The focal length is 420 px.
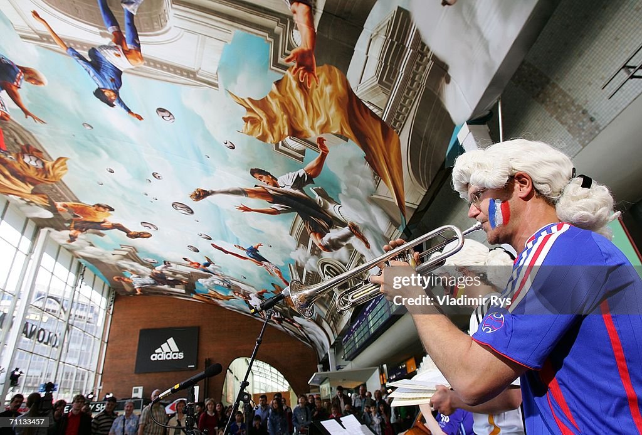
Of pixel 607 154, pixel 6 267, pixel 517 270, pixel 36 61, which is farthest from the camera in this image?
pixel 6 267

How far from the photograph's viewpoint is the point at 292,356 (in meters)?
19.2

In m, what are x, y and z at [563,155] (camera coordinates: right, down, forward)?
(0.64, -0.16, 1.09)

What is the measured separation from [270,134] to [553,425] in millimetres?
5779

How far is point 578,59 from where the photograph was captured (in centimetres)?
282

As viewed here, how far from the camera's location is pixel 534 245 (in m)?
0.94

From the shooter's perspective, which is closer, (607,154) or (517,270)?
(517,270)

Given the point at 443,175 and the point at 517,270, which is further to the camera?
the point at 443,175

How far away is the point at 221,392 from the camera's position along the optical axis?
17938 mm

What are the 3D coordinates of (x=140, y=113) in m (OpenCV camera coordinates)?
(-3.01, -1.73, 6.93)

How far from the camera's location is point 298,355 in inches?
755

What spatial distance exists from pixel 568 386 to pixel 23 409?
8965mm

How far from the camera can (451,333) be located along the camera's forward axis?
98 cm

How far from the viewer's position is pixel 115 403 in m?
8.41

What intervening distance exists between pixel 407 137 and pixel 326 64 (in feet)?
4.06

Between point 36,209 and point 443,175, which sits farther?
point 36,209

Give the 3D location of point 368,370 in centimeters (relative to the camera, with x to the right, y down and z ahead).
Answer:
(139, 442, 1209)

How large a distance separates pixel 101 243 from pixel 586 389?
1565 centimetres

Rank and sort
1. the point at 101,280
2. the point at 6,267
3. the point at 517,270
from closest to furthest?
1. the point at 517,270
2. the point at 6,267
3. the point at 101,280

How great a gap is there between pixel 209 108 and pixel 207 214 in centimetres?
415

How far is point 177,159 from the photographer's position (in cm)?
801

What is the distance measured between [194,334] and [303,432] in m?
13.4

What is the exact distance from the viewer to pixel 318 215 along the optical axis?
7.87m
